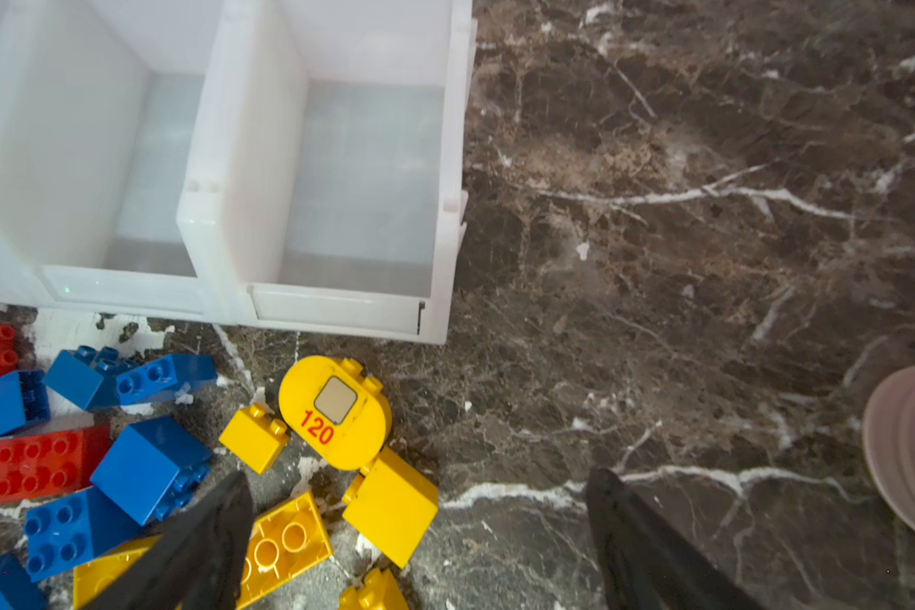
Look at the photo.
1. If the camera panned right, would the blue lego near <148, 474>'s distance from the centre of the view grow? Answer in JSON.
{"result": "yes"}
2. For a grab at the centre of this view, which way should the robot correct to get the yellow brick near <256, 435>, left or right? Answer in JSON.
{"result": "left"}
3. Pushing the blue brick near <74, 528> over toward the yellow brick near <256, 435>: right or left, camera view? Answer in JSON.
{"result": "right"}
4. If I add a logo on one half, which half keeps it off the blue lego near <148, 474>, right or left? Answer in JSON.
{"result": "right"}
